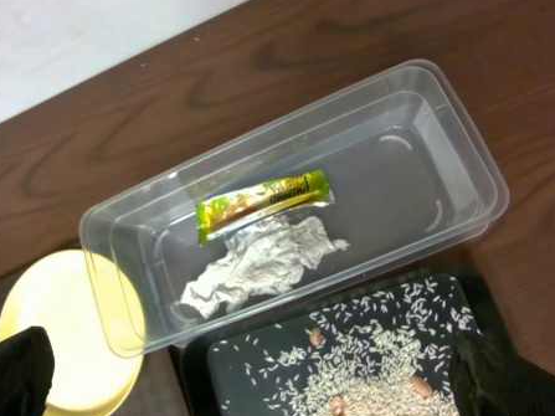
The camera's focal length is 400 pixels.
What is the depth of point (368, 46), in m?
0.42
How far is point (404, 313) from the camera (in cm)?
36.0
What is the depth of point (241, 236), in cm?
39.4
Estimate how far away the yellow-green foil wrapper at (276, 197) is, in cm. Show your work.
True size ≈ 13.3 cm
Edges: (197, 223), (326, 182)
Size in the image = √((326 − 197)² + (223 − 182)²) = 135 px
Depth = focal length × true size / size in the image = 400 × 13.3 / 135 = 39.4 cm
